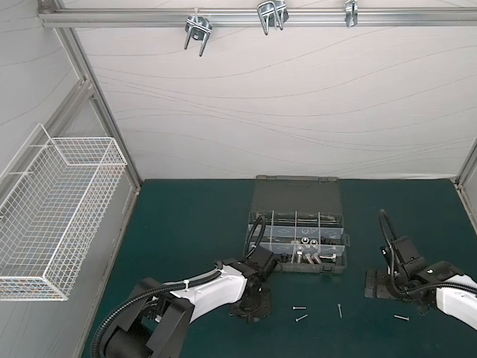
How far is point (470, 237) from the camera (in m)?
1.113
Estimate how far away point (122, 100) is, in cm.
102.0
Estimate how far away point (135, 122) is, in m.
1.087
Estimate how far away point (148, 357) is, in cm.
45.7
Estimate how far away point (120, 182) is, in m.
0.792
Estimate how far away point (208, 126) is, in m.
1.095
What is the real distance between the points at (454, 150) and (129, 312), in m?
1.134
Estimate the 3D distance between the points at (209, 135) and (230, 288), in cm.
64.6
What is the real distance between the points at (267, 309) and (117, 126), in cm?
75.7
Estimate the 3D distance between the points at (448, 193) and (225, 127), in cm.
82.1
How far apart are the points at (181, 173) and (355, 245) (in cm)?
68.5
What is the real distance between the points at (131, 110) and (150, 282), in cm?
73.1
